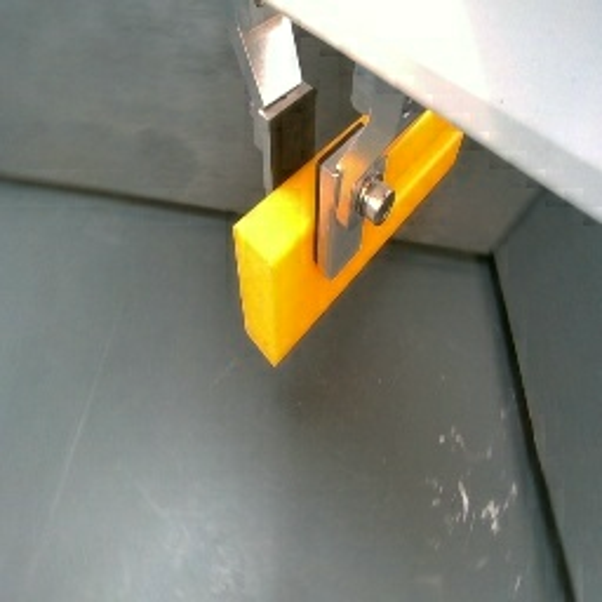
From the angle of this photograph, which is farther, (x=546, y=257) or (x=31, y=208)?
(x=31, y=208)

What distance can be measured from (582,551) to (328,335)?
148 millimetres

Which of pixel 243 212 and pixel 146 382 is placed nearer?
pixel 146 382

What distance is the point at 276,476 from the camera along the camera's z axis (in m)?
0.193

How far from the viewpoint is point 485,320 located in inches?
9.78

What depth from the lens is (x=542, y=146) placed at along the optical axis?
0.177 feet

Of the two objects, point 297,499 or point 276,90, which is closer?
point 276,90

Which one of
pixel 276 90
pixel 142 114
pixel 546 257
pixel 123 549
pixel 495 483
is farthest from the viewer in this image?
pixel 142 114

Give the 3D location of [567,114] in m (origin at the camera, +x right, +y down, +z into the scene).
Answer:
(0.038, -0.020, 0.051)

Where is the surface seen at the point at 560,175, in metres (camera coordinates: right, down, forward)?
(0.040, -0.014, 0.054)

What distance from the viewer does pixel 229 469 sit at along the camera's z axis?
0.633ft

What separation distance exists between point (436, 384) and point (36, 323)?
0.248 metres

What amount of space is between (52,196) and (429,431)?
291 mm

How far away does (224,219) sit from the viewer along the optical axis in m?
0.275

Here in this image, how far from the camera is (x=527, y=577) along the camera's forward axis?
17.9 centimetres

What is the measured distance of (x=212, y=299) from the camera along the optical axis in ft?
0.792

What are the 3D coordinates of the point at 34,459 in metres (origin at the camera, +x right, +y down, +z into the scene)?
(-0.135, 0.062, 0.188)

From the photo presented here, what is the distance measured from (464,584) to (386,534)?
3.9cm

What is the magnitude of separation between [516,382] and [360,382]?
0.099m

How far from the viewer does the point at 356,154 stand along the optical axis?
10.9 centimetres

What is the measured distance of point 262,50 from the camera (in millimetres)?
122

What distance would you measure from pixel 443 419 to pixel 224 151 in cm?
19.5

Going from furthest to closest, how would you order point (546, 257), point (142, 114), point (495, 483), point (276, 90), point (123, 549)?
1. point (142, 114)
2. point (546, 257)
3. point (495, 483)
4. point (123, 549)
5. point (276, 90)
